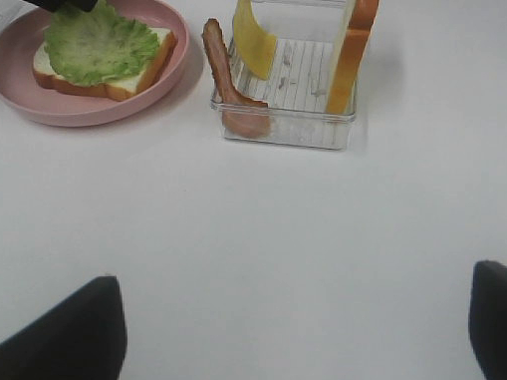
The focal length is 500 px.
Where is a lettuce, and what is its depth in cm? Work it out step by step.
Location: (94, 47)
Edges: (52, 20), (139, 72)
Span in pixels = √((139 − 52)² + (72 − 20)²) = 101 px
Actual span ≈ 9.7 cm
Depth = focal length × actual span ÷ span in pixels = 500 × 9.7 ÷ 101 = 48.0 cm
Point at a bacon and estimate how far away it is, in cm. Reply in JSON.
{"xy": [251, 126], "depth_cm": 46.5}
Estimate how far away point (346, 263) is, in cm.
40.0
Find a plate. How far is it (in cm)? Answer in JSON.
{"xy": [43, 106], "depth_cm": 50.2}
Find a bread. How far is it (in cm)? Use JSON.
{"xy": [123, 89], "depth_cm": 49.4}
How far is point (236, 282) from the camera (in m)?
0.388
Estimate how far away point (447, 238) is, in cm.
41.6
